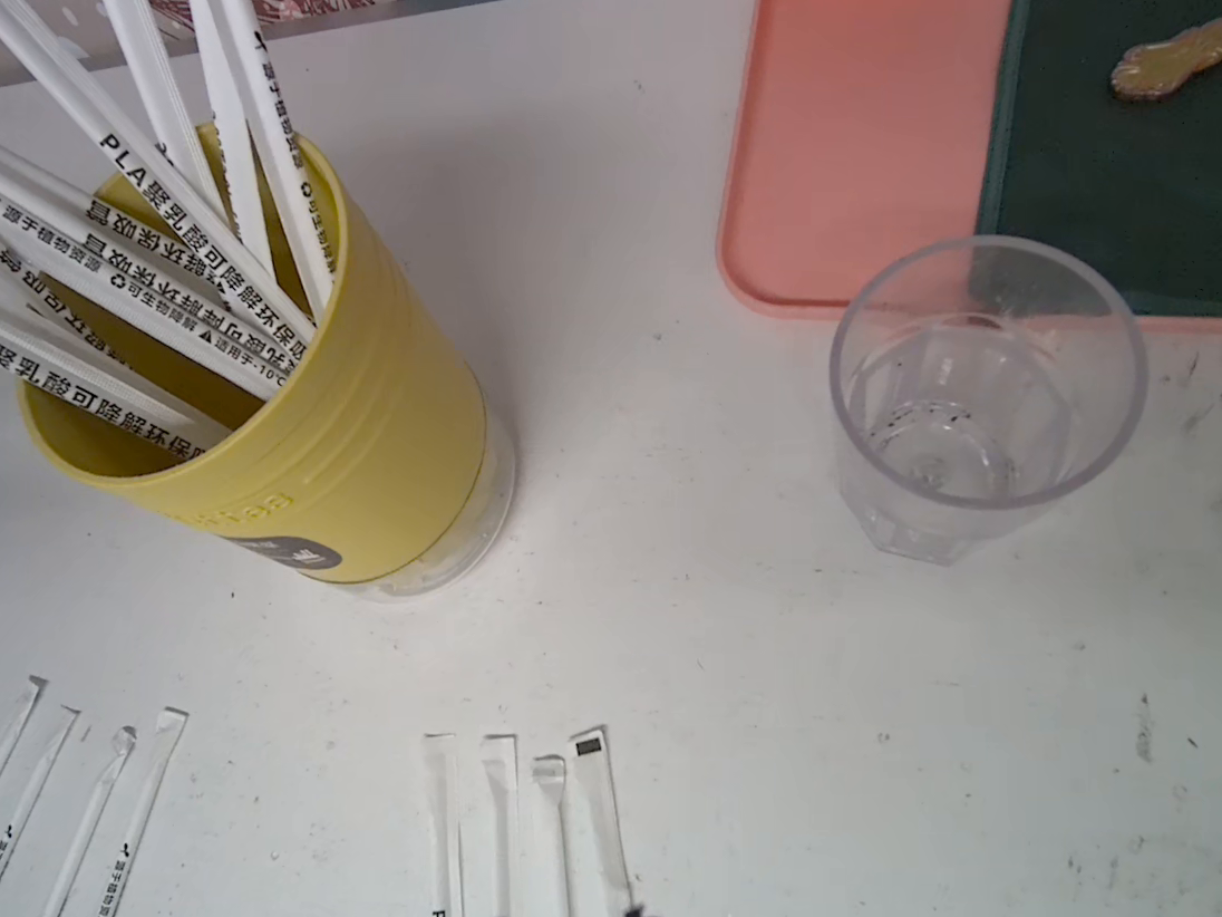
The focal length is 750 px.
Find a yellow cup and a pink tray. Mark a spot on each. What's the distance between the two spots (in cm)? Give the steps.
Yellow cup: pixel (357, 479), depth ~ 24.2 cm
Pink tray: pixel (863, 131), depth ~ 35.4 cm
Gap in the image plane ~ 26.2 cm
Depth gap = 35.4 - 24.2 = 11.2 cm
Distance = sqrt(gap in the image plane**2 + depth gap**2) = sqrt(26.2**2 + 11.2**2) = 28.5 cm
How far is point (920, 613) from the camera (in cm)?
28.9
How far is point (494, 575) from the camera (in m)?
0.34
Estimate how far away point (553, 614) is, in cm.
32.7
